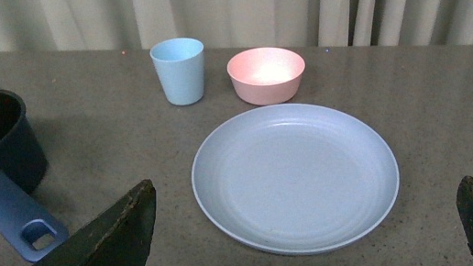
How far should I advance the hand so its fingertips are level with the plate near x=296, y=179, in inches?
That'd be 9.4 inches.
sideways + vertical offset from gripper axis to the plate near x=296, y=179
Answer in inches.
Go 0.6 inches right and 8.1 inches down.
